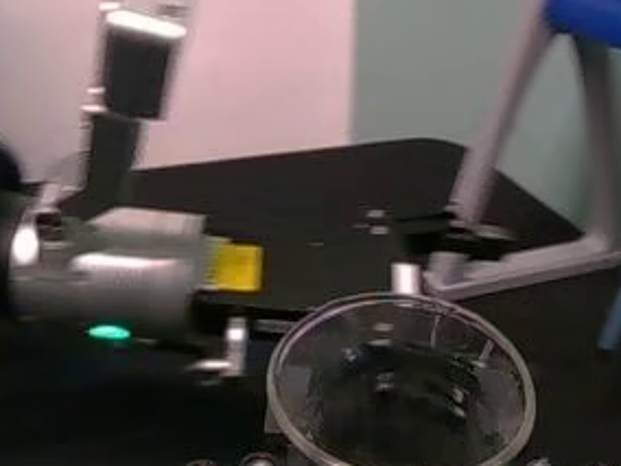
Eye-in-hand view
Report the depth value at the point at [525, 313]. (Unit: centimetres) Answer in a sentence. The depth at the point at [525, 313] is 60.8 centimetres.
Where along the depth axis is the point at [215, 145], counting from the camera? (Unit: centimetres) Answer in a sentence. The depth of the point at [215, 145] is 115.6 centimetres.
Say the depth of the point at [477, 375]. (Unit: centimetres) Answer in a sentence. In camera coordinates, the point at [477, 375] has a depth of 17.1 centimetres.
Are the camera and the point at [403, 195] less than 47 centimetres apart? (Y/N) N
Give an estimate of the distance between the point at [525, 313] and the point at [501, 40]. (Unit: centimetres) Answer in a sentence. From the point at [525, 313] to the point at [501, 40] it is 30.4 centimetres.
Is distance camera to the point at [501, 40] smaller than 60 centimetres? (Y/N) N
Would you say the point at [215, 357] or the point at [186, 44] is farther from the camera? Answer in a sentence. Between the point at [186, 44] and the point at [215, 357], the one that lies farther from the camera is the point at [186, 44].
